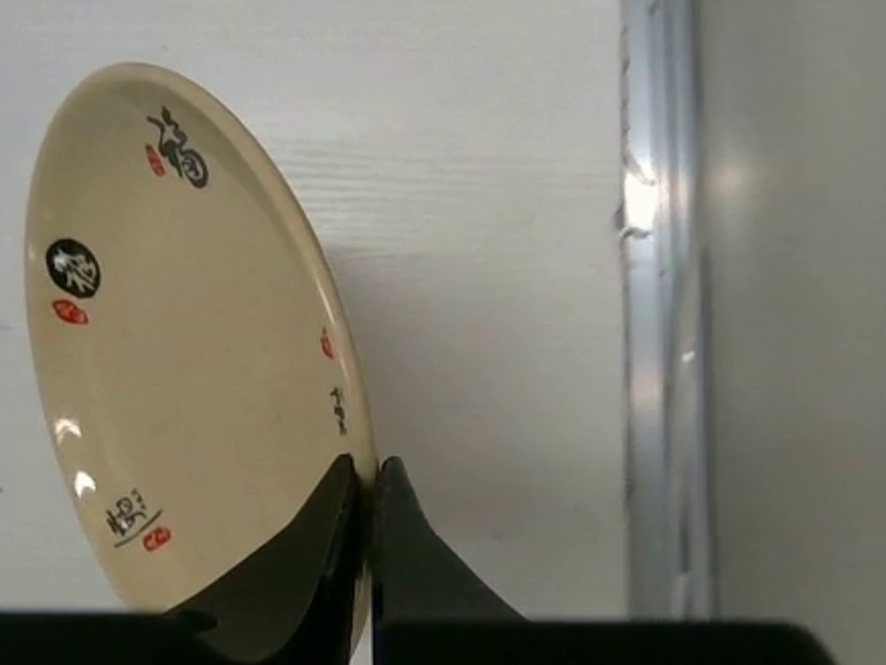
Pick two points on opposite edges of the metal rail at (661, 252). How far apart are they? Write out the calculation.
Physical span ≈ 3.2 cm
Endpoints: (622, 253), (701, 251)
Apparent span = sqrt((701 - 622)^2 + (253 - 251)^2) = 79 px
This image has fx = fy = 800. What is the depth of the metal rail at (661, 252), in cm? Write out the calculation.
Distance from the camera = focal length * physical span / apparent span = 800 * 3.2 / 79 = 32.4 cm
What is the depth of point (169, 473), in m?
0.22
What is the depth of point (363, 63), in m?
0.30
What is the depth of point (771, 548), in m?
0.28
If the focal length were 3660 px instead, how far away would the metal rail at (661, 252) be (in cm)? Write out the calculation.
Distance from the camera = focal length * physical span / apparent span = 3660 * 3.2 / 79 = 148.3 cm
